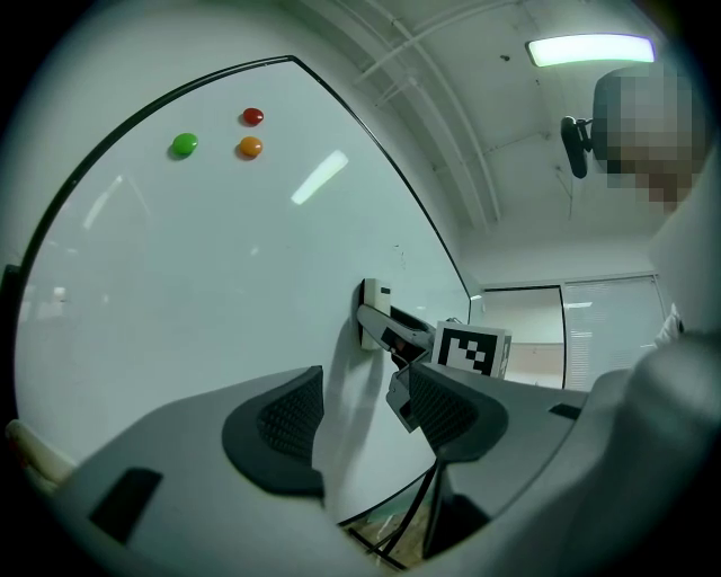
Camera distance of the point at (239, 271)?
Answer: 0.157 m
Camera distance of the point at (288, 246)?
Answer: 0.200 m
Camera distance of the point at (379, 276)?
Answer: 0.317 m
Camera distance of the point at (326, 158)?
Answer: 0.246 m
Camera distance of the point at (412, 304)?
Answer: 0.398 m
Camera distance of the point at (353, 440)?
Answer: 0.240 m
